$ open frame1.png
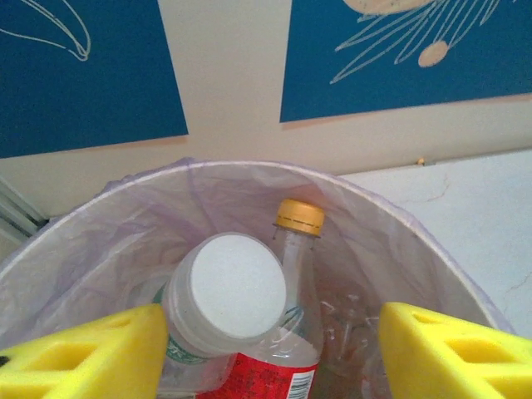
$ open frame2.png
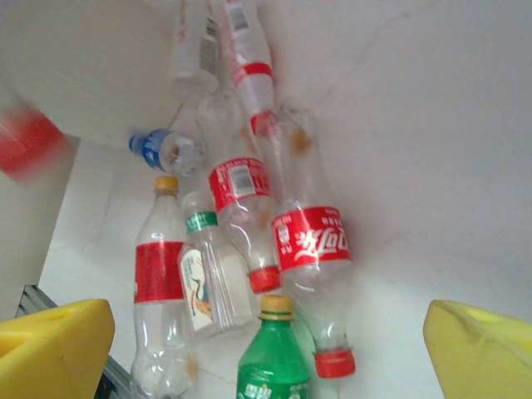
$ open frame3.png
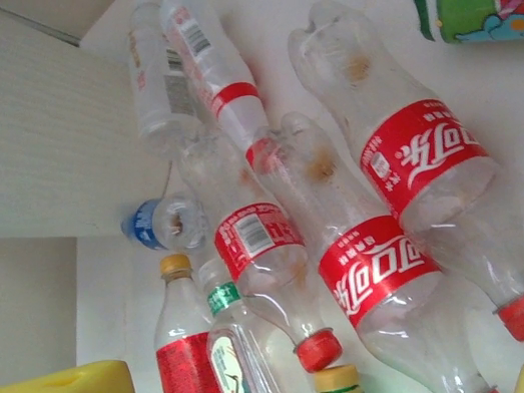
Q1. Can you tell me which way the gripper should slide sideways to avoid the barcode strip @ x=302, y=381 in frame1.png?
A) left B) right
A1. A) left

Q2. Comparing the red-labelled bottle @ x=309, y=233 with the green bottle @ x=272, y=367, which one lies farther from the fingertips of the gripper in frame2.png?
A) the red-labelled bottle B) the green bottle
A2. B) the green bottle

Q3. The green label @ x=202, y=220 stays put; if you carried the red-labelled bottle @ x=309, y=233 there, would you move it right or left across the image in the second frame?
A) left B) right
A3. A) left

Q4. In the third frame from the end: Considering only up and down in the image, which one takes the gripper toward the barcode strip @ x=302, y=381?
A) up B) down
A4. B) down

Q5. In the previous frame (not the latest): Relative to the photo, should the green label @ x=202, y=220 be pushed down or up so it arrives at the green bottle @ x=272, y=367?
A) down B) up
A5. A) down

